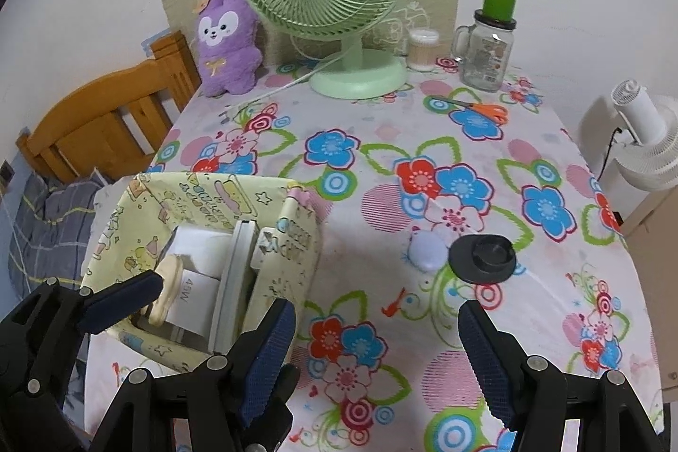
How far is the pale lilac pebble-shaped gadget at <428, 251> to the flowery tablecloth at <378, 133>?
0.190m

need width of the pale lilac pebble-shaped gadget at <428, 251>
0.040m

